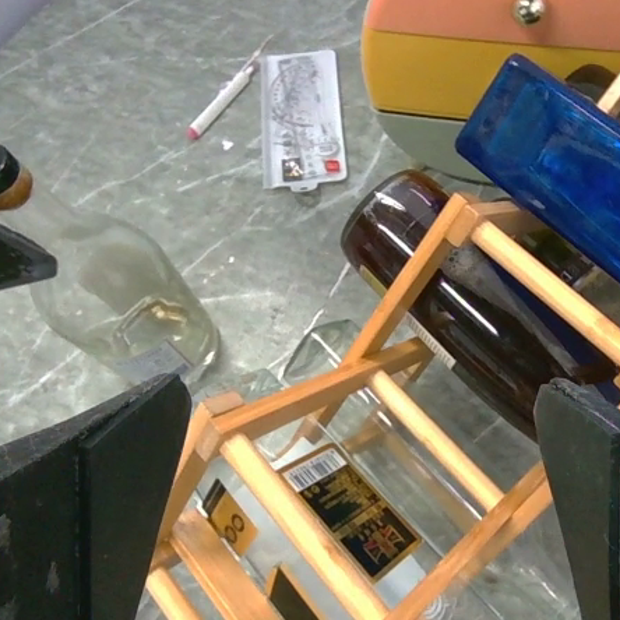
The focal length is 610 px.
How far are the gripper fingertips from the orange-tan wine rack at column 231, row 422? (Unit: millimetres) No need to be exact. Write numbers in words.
One hundred twenty-three millimetres.
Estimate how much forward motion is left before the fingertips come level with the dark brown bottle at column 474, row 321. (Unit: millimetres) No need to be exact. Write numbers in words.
One hundred thirty millimetres.
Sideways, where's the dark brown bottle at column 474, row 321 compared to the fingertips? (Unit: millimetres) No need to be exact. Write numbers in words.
Fifty-five millimetres to the right.
